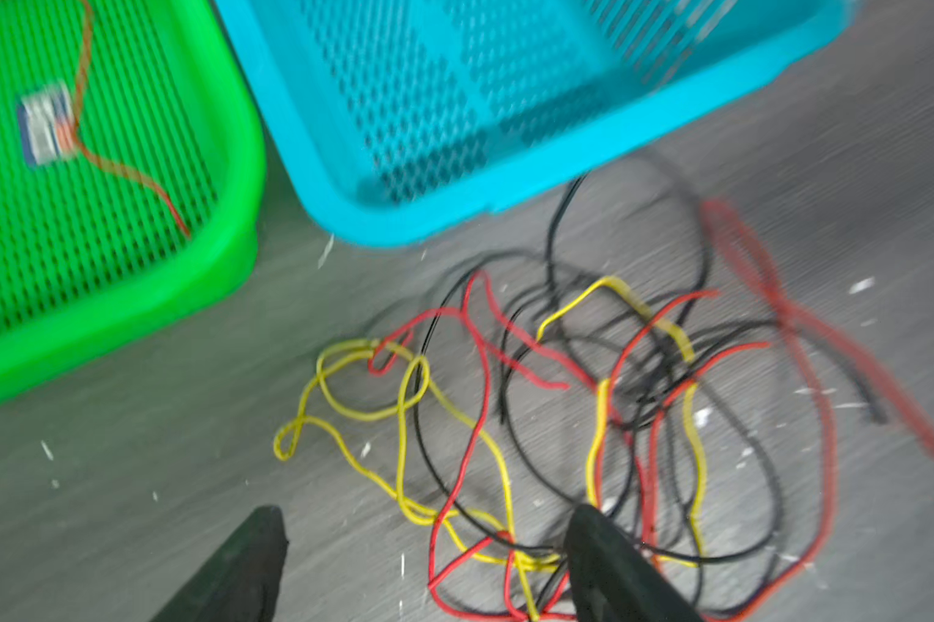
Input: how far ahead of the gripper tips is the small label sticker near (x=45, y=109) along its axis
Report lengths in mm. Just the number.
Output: 233
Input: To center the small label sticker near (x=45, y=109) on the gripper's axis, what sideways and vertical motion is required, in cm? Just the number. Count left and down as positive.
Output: (25, -7)
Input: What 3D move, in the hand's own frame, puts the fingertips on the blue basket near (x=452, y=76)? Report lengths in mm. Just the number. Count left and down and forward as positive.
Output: (-25, -90, 259)
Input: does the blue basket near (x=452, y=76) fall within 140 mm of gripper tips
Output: no
